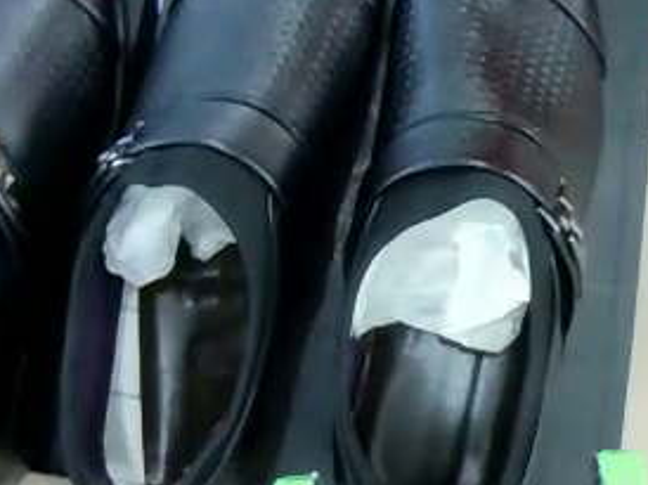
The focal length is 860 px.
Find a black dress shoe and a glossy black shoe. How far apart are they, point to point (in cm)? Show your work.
Black dress shoe: pixel (235, 143), depth ≈ 25.0 cm
Glossy black shoe: pixel (490, 117), depth ≈ 27.5 cm
Difference across the image ≈ 7.9 cm
Depth difference = 27.5 - 25.0 = 2.5 cm
Total distance = √(difference across the image² + depth difference²) = √(7.9² + 2.5²) = 8.3 cm
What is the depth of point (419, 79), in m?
0.290
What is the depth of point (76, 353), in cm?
25.9
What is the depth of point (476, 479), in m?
0.259
